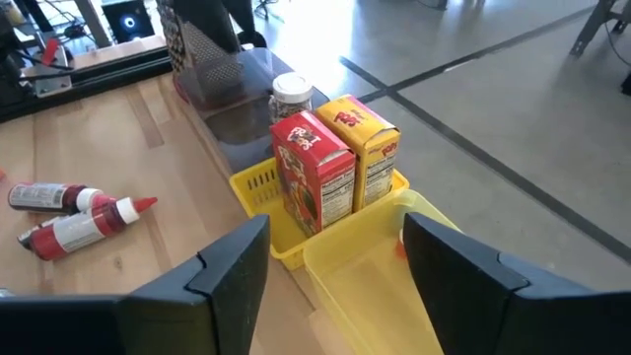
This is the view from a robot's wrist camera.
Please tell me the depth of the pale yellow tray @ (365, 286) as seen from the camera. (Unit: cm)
30.5 centimeters

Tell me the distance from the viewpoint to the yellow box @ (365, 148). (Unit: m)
0.258 meters

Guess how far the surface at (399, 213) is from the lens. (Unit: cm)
31.8 centimeters

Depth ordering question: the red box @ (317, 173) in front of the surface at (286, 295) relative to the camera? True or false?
true

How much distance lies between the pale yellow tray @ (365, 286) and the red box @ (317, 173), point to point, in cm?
13.1 centimeters

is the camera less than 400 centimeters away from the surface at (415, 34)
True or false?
true

